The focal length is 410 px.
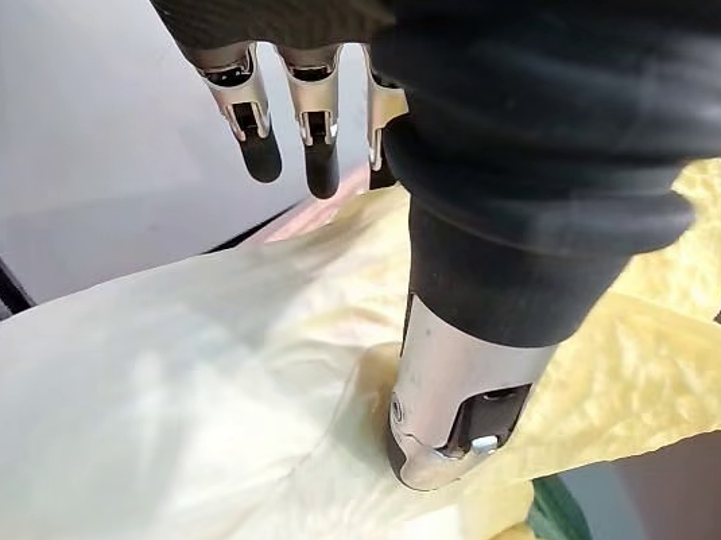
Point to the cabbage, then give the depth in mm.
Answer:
(161, 411), 113 mm

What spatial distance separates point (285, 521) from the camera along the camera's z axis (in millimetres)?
112

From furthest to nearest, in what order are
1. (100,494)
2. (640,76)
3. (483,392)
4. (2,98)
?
1. (2,98)
2. (100,494)
3. (483,392)
4. (640,76)

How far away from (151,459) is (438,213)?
100mm

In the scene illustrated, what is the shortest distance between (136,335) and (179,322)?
12 millimetres

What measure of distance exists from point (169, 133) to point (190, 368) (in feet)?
1.775

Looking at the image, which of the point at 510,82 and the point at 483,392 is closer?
the point at 510,82

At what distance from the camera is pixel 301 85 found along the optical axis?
15.4 cm

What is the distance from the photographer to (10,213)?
0.605 meters

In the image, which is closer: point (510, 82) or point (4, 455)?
point (510, 82)

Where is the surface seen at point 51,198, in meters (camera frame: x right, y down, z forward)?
(-0.448, -0.104, 0.596)

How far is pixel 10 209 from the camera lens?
60.3 cm

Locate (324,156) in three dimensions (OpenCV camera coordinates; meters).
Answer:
(-0.017, -0.053, 0.193)

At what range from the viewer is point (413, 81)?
5.6 cm

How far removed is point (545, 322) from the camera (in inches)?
2.71

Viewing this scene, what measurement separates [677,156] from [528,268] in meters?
0.023

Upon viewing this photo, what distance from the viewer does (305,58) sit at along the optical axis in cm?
13.7

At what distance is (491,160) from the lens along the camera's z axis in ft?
0.179
